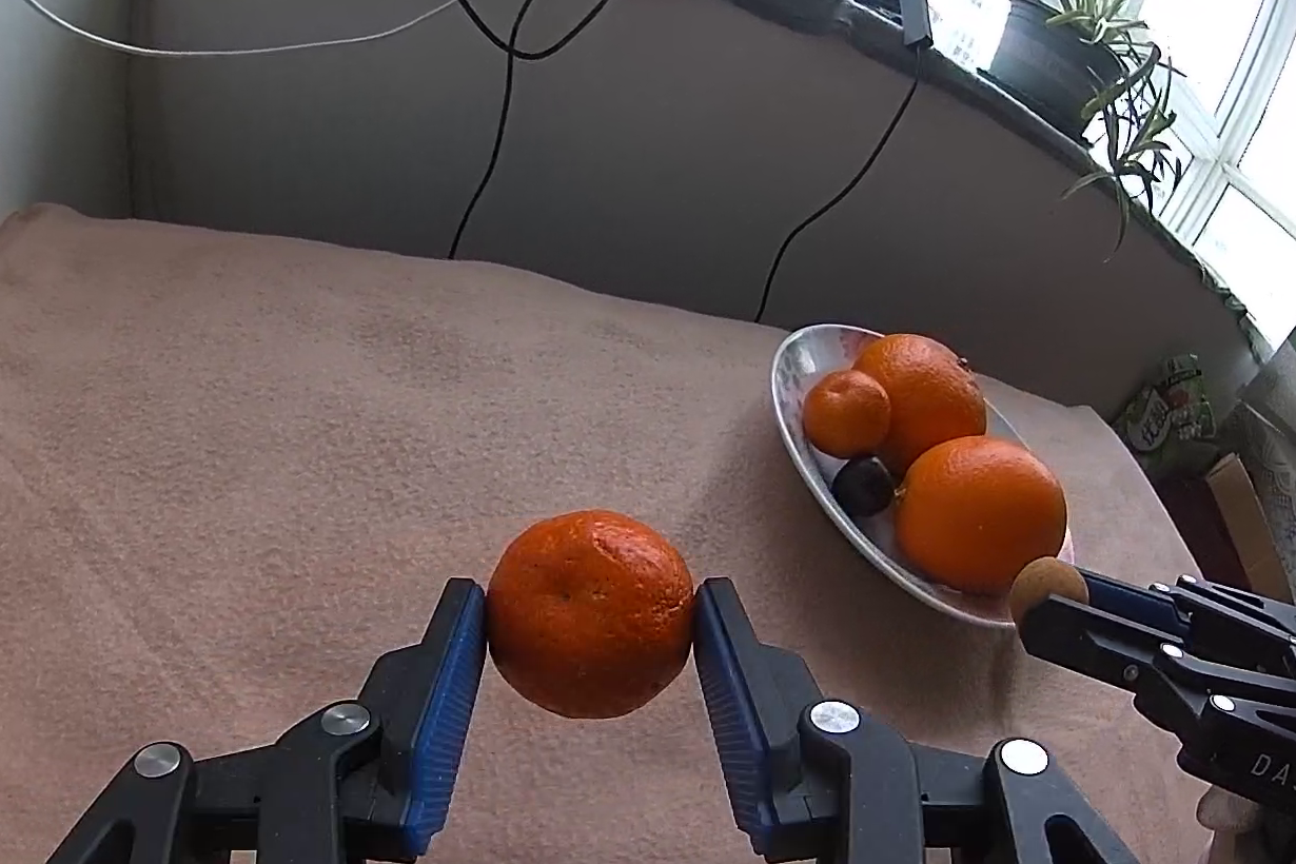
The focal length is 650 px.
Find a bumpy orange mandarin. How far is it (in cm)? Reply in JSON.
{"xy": [591, 611], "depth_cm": 11.0}
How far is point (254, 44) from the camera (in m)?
0.326
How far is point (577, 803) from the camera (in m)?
0.152
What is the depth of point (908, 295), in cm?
53.5
